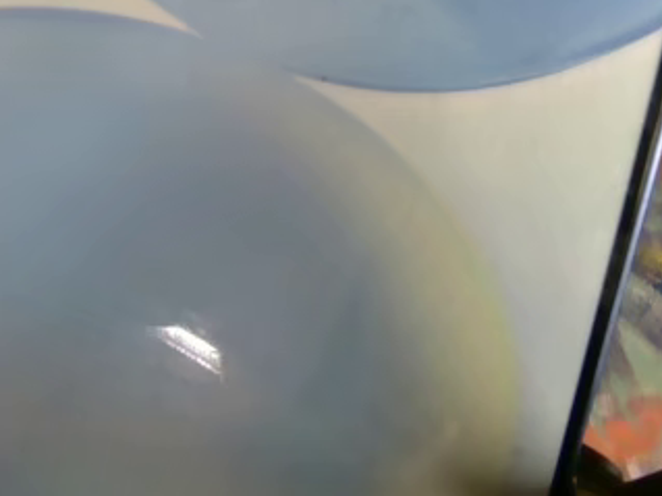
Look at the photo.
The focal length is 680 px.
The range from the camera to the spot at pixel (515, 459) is 8 cm.
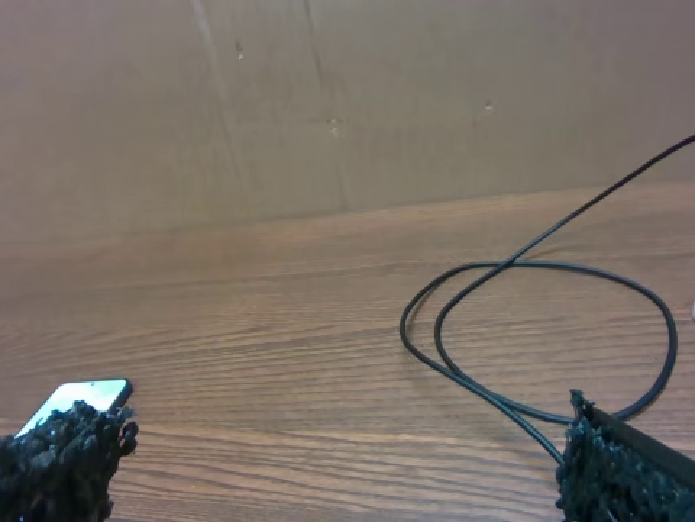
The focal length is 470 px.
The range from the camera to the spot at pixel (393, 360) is 37 cm.
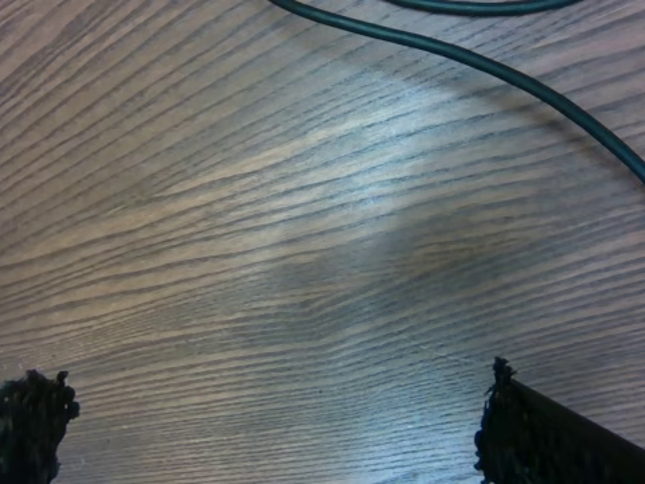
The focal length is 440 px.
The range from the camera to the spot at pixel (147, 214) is 22 cm.
